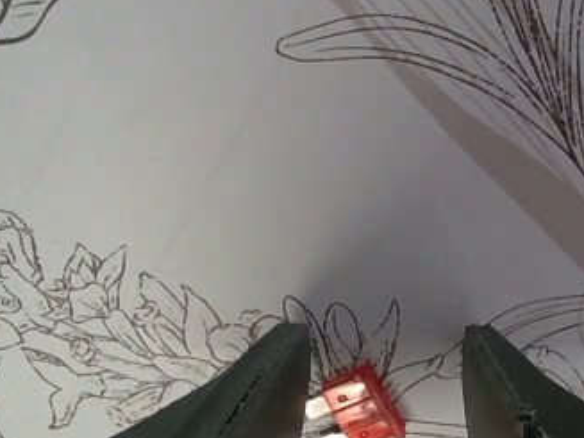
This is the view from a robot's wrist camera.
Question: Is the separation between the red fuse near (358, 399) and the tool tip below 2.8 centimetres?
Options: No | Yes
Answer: Yes

